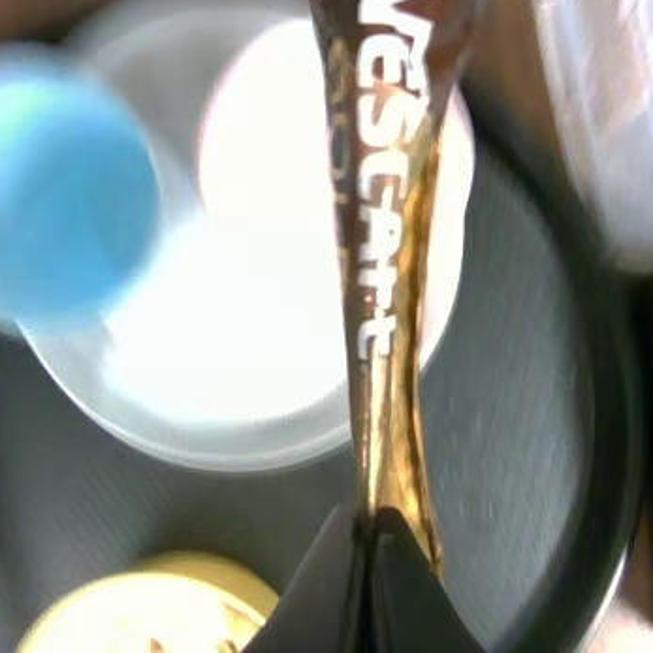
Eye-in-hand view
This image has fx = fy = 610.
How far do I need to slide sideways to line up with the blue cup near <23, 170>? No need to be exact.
Looks like 10 centimetres left.
